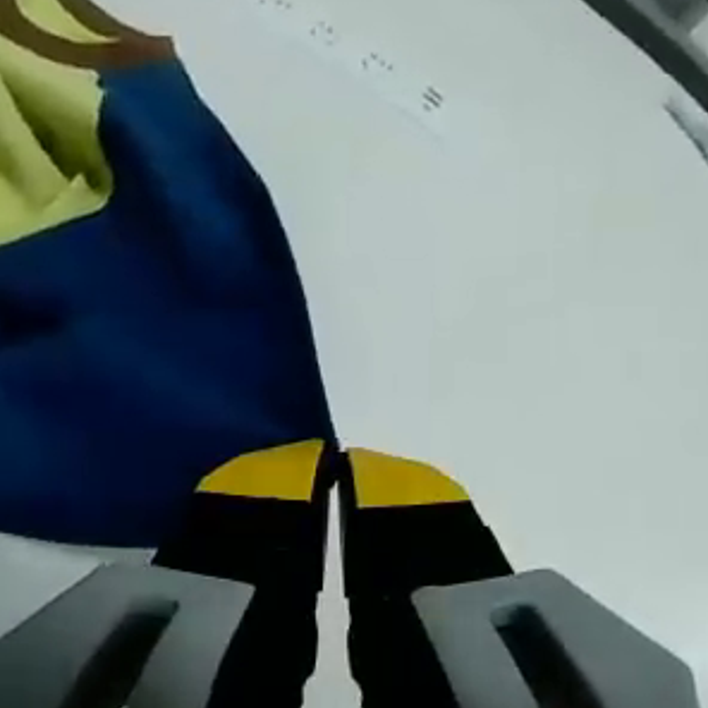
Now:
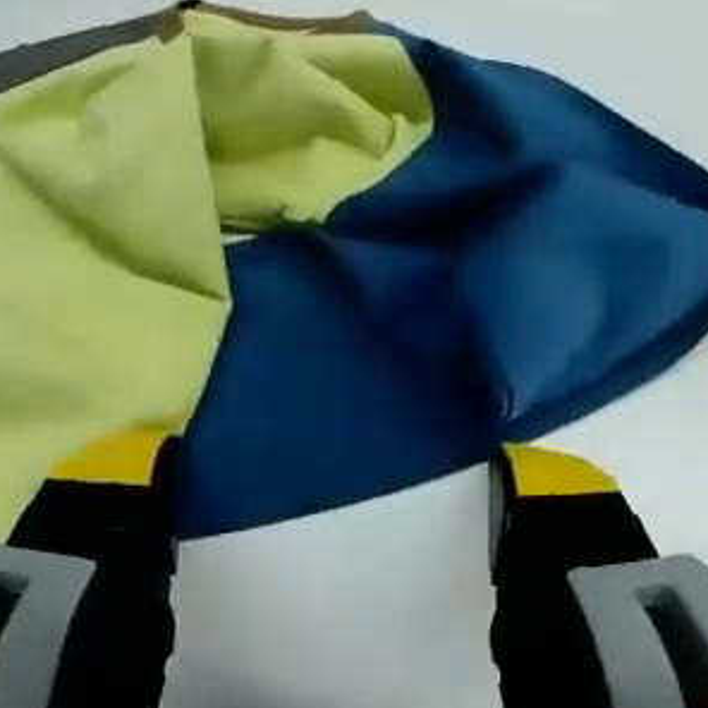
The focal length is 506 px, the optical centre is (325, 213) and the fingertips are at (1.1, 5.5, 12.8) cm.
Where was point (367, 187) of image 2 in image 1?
out of view
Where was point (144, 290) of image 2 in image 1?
out of view
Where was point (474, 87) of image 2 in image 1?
[153, 186]
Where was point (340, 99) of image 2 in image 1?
[17, 146]
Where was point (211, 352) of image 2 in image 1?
out of view
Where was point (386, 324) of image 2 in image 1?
out of view
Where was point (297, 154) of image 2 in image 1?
out of view
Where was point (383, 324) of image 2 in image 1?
out of view
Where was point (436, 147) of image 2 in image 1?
[90, 226]
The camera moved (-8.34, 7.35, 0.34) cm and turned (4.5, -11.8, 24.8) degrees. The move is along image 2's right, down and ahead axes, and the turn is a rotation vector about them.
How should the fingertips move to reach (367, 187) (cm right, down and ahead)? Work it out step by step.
Match in image 1: out of view, so can't triangulate
Depth ≈ 17.2 cm
Right of the camera = (x - centre x) · depth / focal length = (367 - 325) · 17.2 / 506 = 1.4 cm
Down from the camera = (y - centre y) · depth / focal length = (187 - 213) · 17.2 / 506 = -0.9 cm
From the fingertips = (right, down, depth) - fingertips = (1.4, -0.9, 17.2) - (1.1, 5.5, 12.8) = (0.3, -6.4, 4.4) cm
Is that point where the fingertips would close? no
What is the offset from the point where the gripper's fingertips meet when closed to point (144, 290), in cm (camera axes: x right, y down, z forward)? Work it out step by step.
Match in image 1: out of view, so can't triangulate
Depth ≈ 14.5 cm
Right of the camera ≈ -5.5 cm
Down from the camera ≈ 2.3 cm
From the fingertips = (right, down, depth) - fingertips = (-5.5, 2.3, 14.5) - (1.1, 5.5, 12.8) = (-6.6, -3.2, 1.7) cm
Is that point where the fingertips would close? no
